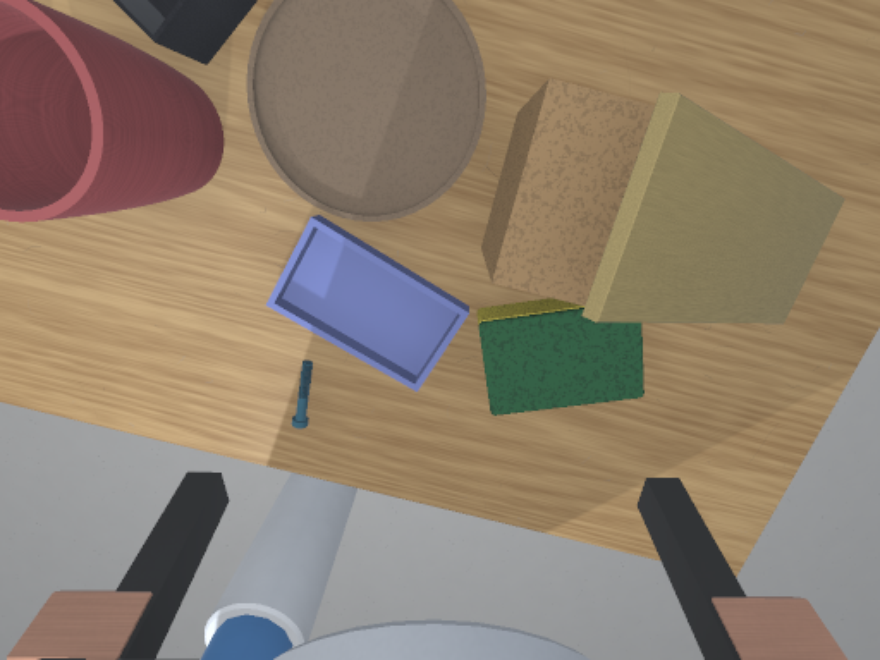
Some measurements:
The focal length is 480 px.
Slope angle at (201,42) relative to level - 90°
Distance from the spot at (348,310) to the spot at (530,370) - 0.133 m
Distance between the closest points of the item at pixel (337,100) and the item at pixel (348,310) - 0.006 m
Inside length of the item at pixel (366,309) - 0.111 m
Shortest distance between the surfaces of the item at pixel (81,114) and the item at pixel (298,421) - 0.134 m
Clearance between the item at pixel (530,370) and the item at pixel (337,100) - 0.079 m
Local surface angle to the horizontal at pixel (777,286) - 39°
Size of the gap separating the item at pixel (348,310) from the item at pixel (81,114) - 0.068 m
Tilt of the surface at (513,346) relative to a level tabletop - 0°
